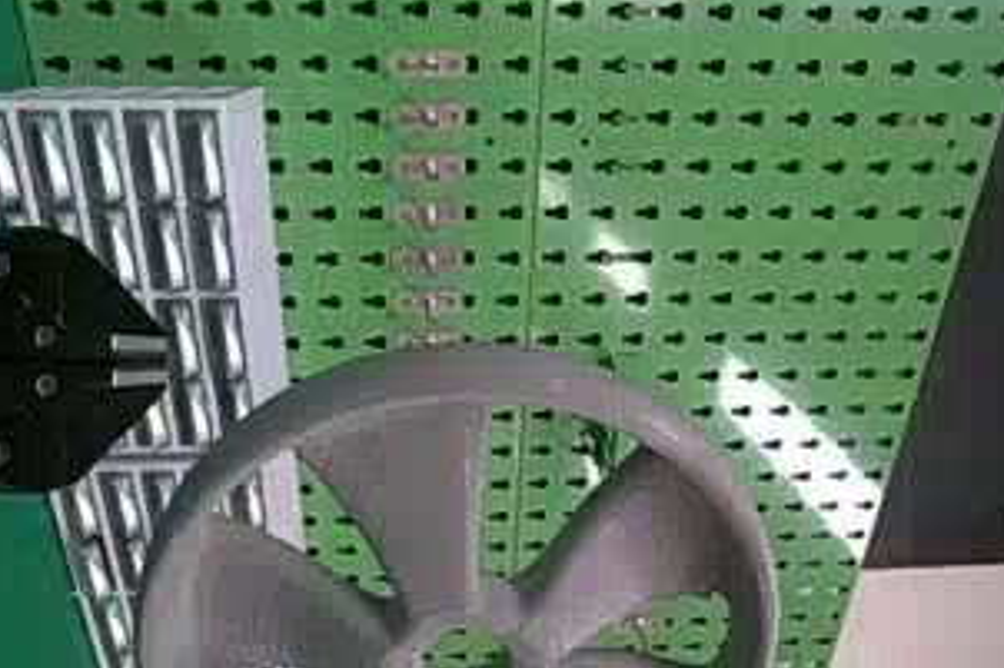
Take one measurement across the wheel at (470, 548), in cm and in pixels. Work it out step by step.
Physical size ≈ 25.8 cm
Edges: (154, 548), (769, 548)
Size in the image = 769 - 154 = 615 px
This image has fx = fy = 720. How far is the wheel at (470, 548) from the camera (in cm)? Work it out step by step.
Distance from the camera = focal length × physical size / size in the image = 720 × 25.8 / 615 = 30.2 cm
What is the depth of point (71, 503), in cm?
71.0
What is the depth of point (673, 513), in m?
0.320
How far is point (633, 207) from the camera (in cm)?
77.2
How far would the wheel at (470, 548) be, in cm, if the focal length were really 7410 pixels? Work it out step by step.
Distance from the camera = focal length × physical size / size in the image = 7410 × 25.8 / 615 = 310.9 cm
